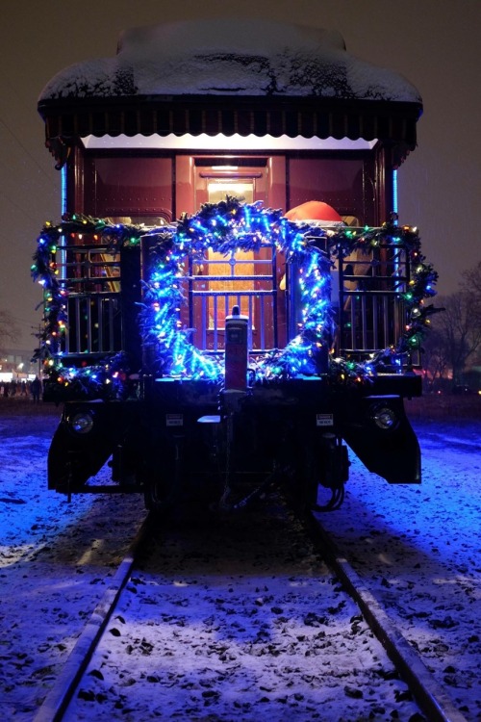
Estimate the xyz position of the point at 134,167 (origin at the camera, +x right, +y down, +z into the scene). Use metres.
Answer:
(-1.43, -2.61, 8.84)

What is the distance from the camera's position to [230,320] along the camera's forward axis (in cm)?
553

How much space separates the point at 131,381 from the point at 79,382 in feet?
1.54

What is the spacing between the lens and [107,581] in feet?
16.6

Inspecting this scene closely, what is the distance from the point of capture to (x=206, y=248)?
631 centimetres

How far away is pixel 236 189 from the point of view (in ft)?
29.6

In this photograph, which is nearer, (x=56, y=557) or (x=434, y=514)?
(x=56, y=557)

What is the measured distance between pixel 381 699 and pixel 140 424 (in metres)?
3.47

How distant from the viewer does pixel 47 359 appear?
6148 mm

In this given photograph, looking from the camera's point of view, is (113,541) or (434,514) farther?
(434,514)

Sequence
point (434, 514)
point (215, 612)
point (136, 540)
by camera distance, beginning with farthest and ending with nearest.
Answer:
1. point (434, 514)
2. point (136, 540)
3. point (215, 612)

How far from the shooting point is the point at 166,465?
6.20 metres

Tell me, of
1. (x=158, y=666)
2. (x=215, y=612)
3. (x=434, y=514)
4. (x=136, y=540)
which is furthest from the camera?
(x=434, y=514)

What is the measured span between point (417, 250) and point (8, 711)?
5.14m

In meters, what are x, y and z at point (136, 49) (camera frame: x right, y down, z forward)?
(-1.17, -3.48, 7.34)

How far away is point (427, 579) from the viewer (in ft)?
17.0

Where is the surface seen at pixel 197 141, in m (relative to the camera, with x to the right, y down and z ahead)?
(-0.57, -2.91, 8.67)

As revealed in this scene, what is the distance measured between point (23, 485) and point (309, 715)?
7.89 meters

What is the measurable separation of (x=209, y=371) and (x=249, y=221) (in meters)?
1.47

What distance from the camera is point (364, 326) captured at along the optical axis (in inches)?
250

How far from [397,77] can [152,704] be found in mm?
6666

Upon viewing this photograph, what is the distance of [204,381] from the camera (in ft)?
19.3

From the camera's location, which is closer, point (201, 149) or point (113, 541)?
point (113, 541)
